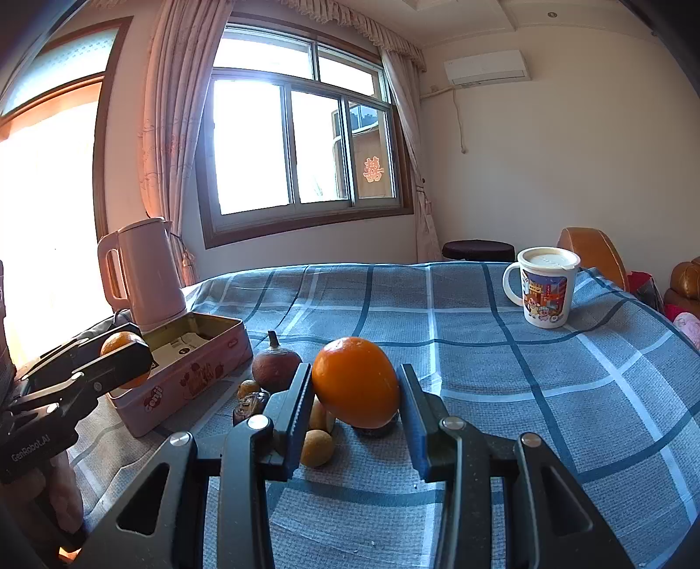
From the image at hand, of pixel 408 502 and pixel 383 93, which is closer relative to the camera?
pixel 408 502

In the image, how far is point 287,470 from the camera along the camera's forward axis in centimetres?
6.5

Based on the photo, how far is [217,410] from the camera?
8.86 inches

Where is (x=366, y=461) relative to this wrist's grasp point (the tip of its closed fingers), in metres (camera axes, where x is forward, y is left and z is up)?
(0.038, -0.009, -0.077)

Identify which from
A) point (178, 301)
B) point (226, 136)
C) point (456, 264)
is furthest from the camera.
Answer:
point (226, 136)

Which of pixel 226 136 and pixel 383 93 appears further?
pixel 383 93

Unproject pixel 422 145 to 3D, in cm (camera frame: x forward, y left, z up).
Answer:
(216.5, -65.2, 146.1)

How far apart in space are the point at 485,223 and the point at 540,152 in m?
0.87

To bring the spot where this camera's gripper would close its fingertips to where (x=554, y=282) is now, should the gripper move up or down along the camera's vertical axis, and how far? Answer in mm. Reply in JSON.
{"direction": "up", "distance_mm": 61}

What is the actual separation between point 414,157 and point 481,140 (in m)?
0.67

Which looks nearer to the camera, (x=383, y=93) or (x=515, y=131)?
(x=515, y=131)

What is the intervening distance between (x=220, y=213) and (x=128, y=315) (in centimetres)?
87.9

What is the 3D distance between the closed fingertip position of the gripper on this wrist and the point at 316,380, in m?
0.03

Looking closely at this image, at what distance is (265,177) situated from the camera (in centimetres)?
141.3

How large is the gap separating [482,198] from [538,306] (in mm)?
2236

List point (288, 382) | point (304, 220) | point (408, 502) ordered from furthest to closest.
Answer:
point (304, 220) → point (288, 382) → point (408, 502)

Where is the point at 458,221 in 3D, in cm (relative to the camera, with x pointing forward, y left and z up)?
(234.2, -100.5, 76.3)

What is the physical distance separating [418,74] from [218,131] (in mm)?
2164

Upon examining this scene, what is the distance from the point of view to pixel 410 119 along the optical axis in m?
1.92

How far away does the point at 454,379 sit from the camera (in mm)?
237

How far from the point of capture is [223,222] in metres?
1.23

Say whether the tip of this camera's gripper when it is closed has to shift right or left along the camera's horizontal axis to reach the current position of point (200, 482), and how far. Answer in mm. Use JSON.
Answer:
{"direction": "left", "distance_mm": 47}

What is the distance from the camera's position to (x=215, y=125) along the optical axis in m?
1.03

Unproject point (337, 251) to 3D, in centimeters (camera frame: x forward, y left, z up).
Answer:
(178.3, 10.1, 33.8)

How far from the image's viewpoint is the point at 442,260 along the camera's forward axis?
2.43 meters

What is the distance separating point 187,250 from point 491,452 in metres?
1.26

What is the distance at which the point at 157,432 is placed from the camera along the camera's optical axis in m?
0.19
